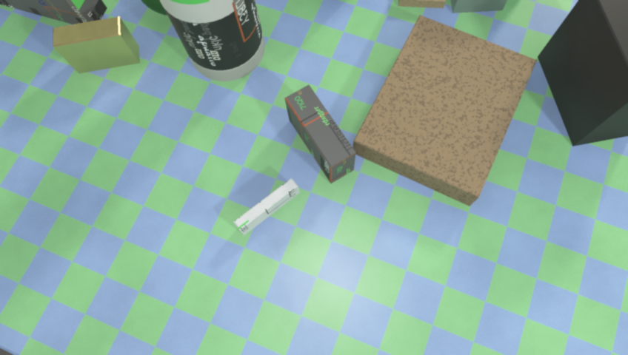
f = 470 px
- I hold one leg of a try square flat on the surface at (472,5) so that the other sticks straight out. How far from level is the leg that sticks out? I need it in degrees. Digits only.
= 0
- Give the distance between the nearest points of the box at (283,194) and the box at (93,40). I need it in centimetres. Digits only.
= 16.2
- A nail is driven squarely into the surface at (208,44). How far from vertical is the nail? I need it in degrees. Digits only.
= 90
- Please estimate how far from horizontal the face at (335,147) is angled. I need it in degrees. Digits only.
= 0
